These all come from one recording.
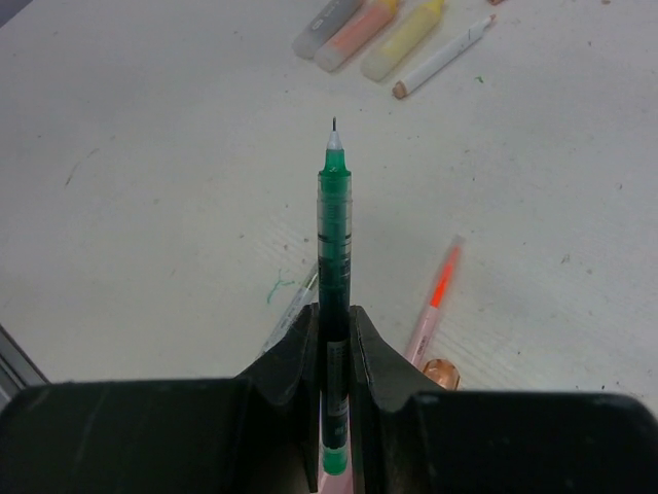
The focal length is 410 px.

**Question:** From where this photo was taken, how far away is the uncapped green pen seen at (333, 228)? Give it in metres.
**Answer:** 0.110

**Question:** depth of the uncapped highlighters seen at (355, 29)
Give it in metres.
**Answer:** 0.346

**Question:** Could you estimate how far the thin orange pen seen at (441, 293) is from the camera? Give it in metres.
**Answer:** 0.253

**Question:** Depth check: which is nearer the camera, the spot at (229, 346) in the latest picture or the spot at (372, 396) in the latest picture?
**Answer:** spot at (372, 396) in the latest picture

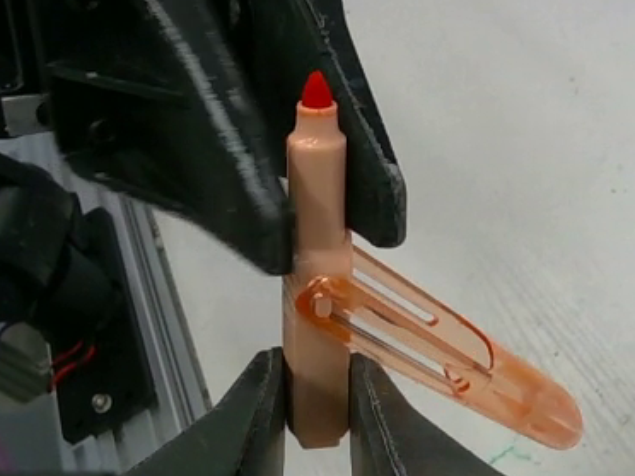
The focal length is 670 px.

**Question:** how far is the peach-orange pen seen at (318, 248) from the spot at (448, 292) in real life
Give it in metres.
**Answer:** 0.313

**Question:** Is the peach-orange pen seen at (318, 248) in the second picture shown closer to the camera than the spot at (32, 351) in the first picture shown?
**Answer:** yes

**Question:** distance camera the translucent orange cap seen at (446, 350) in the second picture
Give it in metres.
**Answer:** 0.135

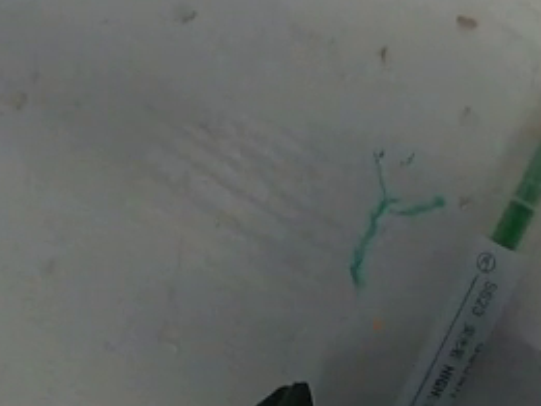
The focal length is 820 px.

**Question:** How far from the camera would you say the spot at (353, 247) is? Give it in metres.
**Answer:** 0.153

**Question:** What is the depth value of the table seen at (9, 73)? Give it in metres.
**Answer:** 0.166

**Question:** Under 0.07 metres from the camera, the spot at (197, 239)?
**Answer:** no

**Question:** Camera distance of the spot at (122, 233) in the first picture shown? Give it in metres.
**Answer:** 0.320

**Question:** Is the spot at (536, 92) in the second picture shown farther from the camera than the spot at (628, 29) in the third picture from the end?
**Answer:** yes

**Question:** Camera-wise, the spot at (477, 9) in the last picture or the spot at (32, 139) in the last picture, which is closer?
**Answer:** spot at (477, 9) in the last picture

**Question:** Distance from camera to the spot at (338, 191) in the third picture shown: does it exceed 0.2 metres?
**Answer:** no

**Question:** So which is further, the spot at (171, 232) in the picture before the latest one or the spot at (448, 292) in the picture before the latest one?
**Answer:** spot at (171, 232) in the picture before the latest one

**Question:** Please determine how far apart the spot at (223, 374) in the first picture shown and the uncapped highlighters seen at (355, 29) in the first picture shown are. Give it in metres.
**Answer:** 0.298

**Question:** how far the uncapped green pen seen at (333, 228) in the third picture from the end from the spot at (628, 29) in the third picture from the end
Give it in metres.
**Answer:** 0.346

